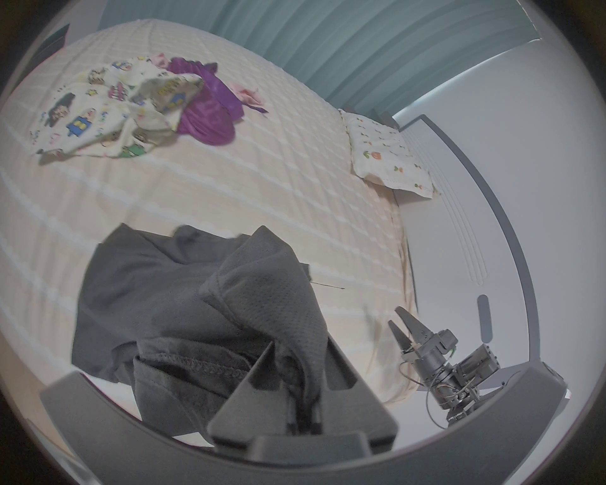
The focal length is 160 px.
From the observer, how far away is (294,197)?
0.346 meters

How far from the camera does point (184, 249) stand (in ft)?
0.587

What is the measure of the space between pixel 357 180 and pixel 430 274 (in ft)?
1.542

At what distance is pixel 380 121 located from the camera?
103.2 cm

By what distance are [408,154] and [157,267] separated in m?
0.998

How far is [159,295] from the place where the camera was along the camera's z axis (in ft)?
0.438

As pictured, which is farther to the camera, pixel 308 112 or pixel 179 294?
pixel 308 112

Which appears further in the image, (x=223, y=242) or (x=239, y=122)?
(x=239, y=122)

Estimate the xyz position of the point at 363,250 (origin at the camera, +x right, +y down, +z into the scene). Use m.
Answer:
(0.173, 0.024, 0.451)

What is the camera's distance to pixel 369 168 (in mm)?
591

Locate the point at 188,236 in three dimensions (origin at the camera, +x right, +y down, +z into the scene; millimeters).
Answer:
(-147, -8, 186)

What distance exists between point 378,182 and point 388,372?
26.71 inches

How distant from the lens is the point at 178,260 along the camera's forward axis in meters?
0.165

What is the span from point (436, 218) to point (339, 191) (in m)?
0.483

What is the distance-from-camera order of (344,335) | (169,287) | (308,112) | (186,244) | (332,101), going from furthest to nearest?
(332,101), (308,112), (344,335), (186,244), (169,287)

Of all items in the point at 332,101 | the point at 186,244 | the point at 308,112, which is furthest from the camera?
the point at 332,101

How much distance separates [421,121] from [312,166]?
1.040 meters

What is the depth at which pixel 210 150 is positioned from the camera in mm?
254

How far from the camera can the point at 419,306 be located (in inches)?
20.81

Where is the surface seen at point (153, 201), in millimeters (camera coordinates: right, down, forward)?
(-207, -57, 174)

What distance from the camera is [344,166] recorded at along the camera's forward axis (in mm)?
562

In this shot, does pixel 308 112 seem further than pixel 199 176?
Yes

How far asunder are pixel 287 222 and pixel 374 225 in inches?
15.01
